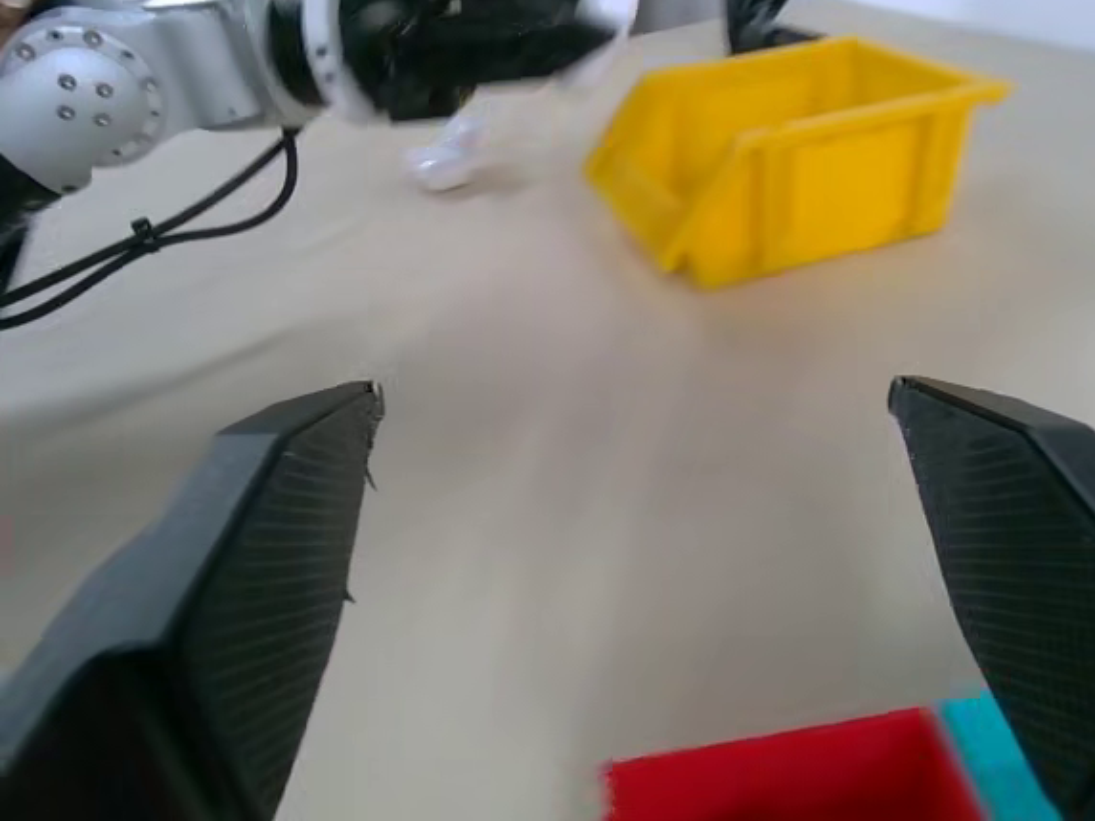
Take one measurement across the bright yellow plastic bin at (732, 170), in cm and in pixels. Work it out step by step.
Physical size ≈ 18.1 cm
Opposite edges: (606, 194), (967, 126)
Size in pixels = √((967 - 606)² + (194 - 126)²) = 367 px
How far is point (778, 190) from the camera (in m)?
0.344
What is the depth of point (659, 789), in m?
0.147
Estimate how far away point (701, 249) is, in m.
0.351
